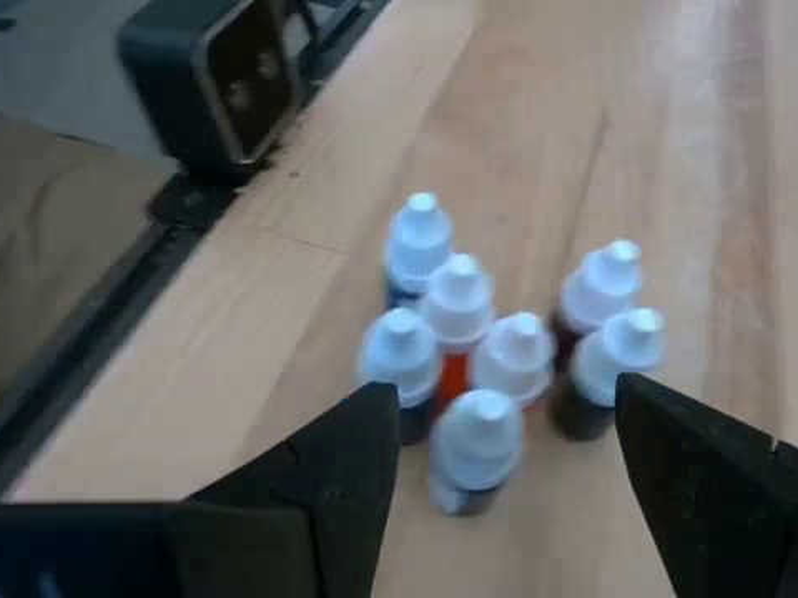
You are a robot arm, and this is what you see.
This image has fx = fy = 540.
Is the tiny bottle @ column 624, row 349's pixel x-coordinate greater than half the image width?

Yes

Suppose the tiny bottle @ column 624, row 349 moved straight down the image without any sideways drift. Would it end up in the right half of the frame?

Yes

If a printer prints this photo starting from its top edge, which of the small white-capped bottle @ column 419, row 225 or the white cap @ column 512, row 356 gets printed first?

The small white-capped bottle

